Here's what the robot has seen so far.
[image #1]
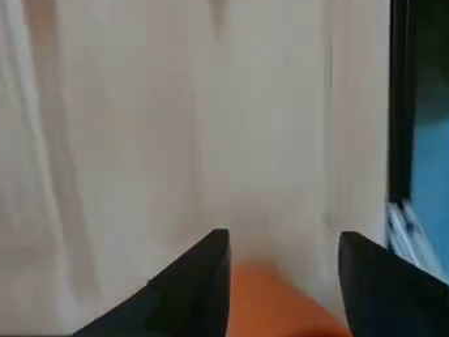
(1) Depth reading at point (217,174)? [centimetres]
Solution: 28.4
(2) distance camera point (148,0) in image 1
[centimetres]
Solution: 25.4
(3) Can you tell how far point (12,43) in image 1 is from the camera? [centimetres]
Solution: 24.0
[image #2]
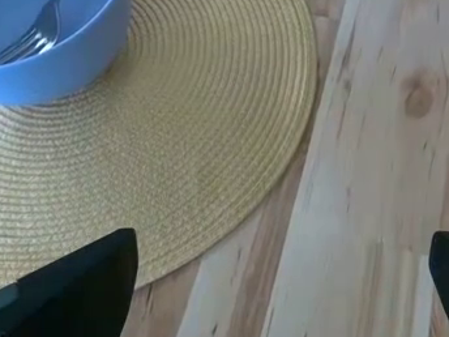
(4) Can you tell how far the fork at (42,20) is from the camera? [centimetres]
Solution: 32.0
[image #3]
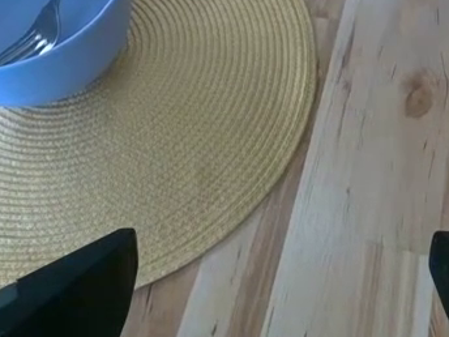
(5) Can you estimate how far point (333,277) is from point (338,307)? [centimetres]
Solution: 1.7
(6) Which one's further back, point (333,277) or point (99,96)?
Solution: point (99,96)
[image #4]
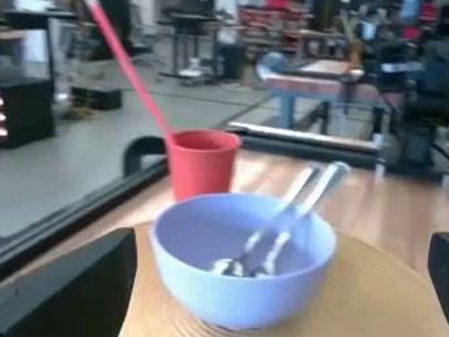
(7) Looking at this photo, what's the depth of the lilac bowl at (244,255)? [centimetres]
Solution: 39.8
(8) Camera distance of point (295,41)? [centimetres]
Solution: 459.9
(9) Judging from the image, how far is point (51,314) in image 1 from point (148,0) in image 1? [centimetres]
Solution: 20.1
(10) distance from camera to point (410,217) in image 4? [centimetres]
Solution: 55.6
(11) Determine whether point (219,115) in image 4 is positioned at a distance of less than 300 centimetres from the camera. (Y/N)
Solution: N.
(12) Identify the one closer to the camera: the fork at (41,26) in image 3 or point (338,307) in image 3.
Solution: point (338,307) in image 3
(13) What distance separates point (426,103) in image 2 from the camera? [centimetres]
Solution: 29.1
